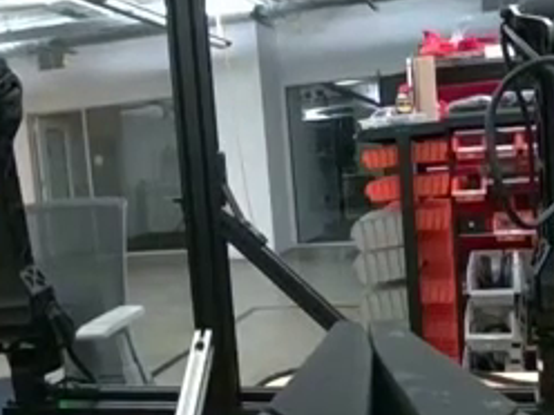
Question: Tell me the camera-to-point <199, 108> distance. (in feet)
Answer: That's 2.5 feet.

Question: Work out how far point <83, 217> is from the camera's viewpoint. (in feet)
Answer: It's roughly 8.2 feet from the lens.

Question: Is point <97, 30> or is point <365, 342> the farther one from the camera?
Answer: Point <97, 30> is further.

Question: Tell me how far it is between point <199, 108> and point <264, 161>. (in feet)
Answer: Around 15.1 feet.

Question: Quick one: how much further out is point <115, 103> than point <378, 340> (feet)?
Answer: Estimated 17.0 feet.

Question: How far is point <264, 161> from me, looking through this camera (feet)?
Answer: It's about 17.6 feet away.

